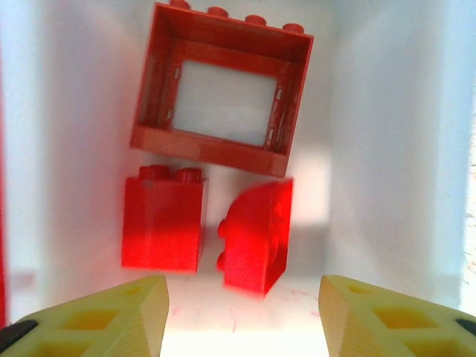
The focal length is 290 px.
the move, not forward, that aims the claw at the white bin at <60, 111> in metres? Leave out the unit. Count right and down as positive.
(-0.052, -0.054)
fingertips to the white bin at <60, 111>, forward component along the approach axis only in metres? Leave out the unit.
0.013
